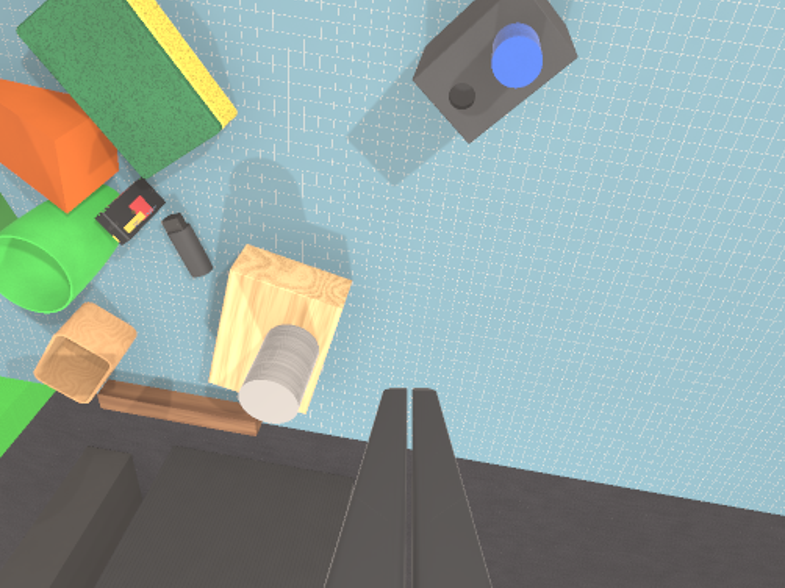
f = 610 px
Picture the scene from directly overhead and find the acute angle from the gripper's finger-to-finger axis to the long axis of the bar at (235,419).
Approximately 6 degrees.
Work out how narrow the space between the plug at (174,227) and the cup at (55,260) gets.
Approximately 26 millimetres.
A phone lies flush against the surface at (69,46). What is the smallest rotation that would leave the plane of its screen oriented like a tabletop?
Approximately 0 degrees.
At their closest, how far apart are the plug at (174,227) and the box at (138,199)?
Approximately 7 millimetres.
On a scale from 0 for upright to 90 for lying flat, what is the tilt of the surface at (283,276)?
Approximately 0 degrees.
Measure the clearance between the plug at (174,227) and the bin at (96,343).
Approximately 93 millimetres.
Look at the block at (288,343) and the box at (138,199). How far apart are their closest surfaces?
Approximately 61 millimetres.
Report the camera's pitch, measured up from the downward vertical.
Approximately 37 degrees.
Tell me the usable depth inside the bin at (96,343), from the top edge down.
Approximately 38 millimetres.
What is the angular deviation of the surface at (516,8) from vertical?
Approximately 90 degrees.
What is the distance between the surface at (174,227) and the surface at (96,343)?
Approximately 124 millimetres.
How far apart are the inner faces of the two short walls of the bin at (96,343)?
Approximately 62 millimetres.
